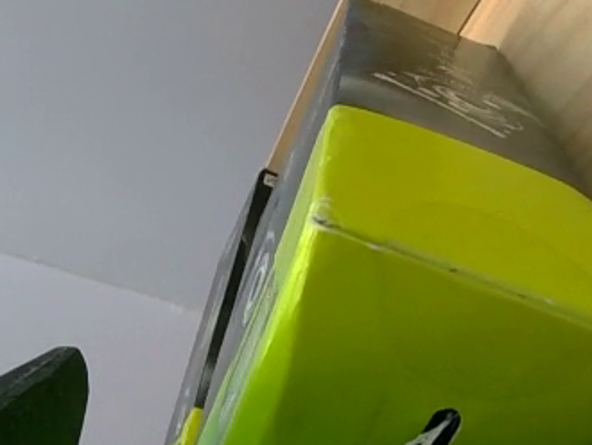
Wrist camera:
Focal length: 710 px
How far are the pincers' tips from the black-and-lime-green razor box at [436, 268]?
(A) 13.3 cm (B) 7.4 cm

B

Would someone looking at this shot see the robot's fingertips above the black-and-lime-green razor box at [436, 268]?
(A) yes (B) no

B

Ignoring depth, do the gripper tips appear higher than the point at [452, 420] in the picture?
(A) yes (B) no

A

